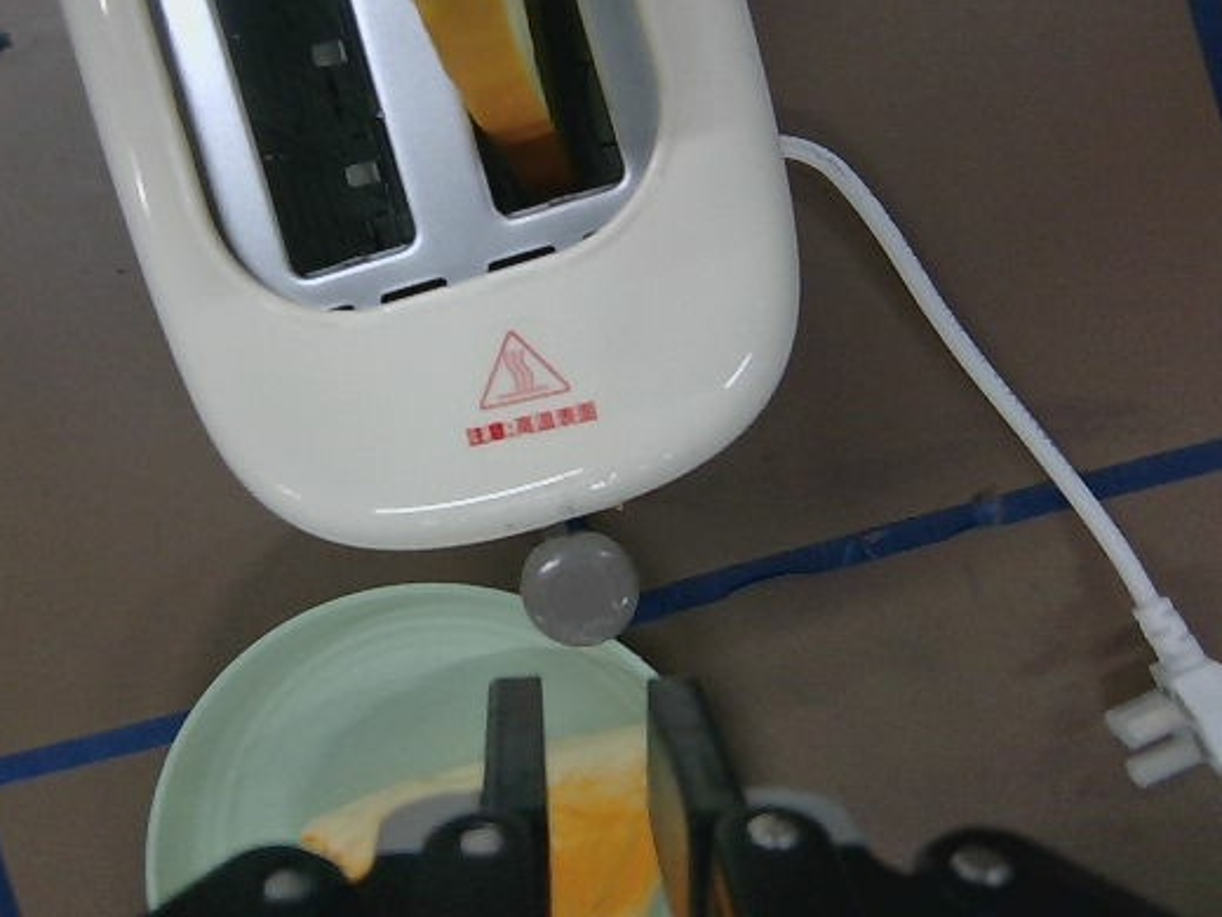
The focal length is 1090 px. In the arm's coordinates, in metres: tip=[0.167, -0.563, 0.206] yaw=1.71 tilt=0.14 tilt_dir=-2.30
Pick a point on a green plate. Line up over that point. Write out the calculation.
Green plate: at (358, 699)
Going straight down, the gripper lands at: (600, 646)
Gap right in the image ≈ -0.084 m
Gap up in the image ≈ -0.054 m
Image right, in the arm's axes = (cos(yaw), sin(yaw)) = (cos(1.71), sin(1.71)) = (-0.139, 0.990)
Image up, in the arm's axes = (-sin(yaw), cos(yaw)) = (-0.990, -0.139)
Move = gap right · image right + gap up · image up = -0.084 · (-0.139, 0.990) + (-0.054) · (-0.990, -0.139) = (0.065, -0.076) m
Goal = tip + move = (0.167, -0.563) + (0.065, -0.076) = (0.232, -0.639) m
Distance to move = √(0.065² + (-0.076)²) = 0.100 m
Lined up before moving (within 0.02 m)? 0.100 ≥ 0.02, so no
